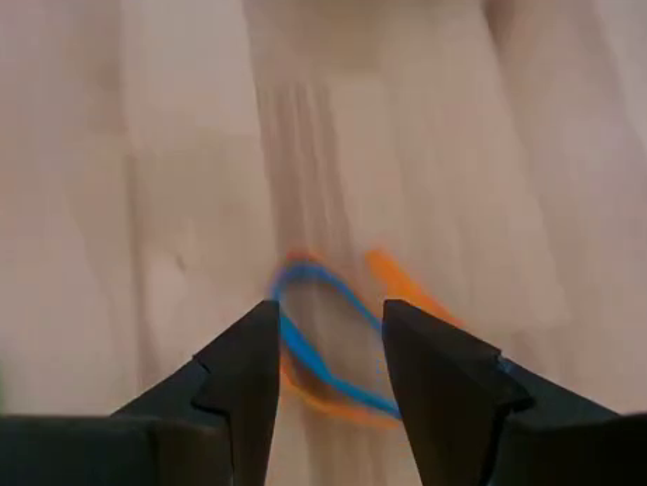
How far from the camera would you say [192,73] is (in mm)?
164

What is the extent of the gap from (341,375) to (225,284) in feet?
0.15

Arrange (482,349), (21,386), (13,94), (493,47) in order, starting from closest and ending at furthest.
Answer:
1. (482,349)
2. (21,386)
3. (13,94)
4. (493,47)

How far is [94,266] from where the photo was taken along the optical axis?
14.2 cm

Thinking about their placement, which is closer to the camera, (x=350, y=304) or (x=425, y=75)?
(x=350, y=304)

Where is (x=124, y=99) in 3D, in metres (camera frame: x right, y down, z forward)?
(-0.072, -0.052, 0.158)

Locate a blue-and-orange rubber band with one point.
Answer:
(330,343)

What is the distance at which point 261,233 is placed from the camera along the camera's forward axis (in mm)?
151

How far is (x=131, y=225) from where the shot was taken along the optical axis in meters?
0.15

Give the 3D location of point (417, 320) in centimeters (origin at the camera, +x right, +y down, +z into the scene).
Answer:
(1.9, 1.6, 9.2)

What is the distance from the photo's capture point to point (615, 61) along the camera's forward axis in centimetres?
18.7

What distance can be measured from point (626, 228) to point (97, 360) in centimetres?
18.4

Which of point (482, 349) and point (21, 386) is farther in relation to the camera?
point (21, 386)

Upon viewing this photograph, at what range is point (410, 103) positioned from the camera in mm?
171

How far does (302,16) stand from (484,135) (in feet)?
0.27

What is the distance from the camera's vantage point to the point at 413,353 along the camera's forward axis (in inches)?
3.44

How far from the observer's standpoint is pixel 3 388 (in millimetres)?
129

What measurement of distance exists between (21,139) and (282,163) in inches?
3.59
